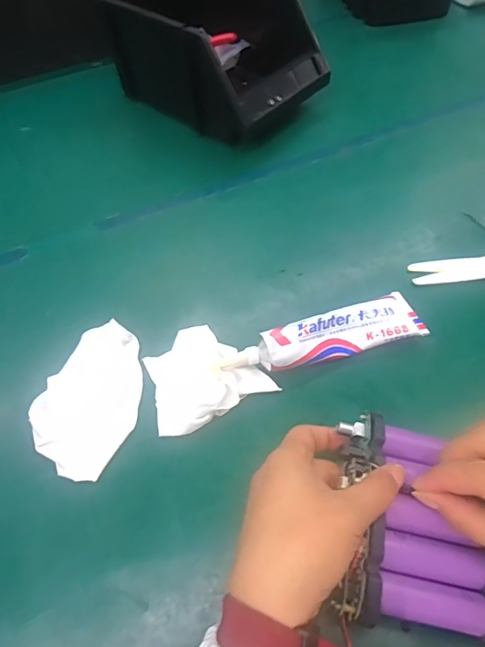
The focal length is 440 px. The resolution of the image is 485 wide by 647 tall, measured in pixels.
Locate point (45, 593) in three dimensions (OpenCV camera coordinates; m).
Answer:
(-0.126, 0.172, 0.281)

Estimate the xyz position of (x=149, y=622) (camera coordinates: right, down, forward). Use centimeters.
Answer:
(-5.7, 18.2, 26.8)

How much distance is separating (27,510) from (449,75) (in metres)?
0.681

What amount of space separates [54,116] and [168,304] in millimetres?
355

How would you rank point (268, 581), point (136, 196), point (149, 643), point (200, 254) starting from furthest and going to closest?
point (136, 196) → point (200, 254) → point (149, 643) → point (268, 581)

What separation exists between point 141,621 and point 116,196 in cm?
40.9

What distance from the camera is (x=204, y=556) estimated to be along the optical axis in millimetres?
288

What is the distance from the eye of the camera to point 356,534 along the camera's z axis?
223 millimetres

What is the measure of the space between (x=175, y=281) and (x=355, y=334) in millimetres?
176

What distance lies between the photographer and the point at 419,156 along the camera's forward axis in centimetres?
50.0

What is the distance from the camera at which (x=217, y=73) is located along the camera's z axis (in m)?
0.454

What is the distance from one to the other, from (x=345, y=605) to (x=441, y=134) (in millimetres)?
500

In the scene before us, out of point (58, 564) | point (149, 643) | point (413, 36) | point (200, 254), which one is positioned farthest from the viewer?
point (413, 36)

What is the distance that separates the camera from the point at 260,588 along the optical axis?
0.679ft

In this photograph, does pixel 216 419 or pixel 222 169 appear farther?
pixel 222 169

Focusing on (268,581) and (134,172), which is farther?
(134,172)

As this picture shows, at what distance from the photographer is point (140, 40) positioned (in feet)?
1.656

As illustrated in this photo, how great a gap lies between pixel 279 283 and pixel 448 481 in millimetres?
224

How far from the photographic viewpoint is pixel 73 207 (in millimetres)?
488

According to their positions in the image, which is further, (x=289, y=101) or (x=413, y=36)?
(x=413, y=36)

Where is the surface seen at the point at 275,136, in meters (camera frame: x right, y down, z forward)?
(0.040, -0.227, 0.534)

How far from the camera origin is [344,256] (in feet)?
1.405

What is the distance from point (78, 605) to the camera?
275 mm
